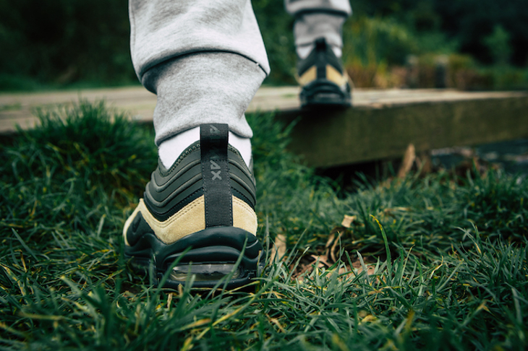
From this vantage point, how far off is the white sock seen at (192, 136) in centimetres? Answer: 37 cm
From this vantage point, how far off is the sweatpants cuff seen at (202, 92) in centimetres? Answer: 37 cm
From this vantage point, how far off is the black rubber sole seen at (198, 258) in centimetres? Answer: 33 cm
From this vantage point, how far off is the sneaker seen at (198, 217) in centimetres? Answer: 34 cm
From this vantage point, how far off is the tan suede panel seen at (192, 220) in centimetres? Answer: 34 cm
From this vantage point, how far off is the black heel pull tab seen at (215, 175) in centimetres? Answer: 35 cm
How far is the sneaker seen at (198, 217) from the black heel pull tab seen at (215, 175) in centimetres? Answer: 4 cm
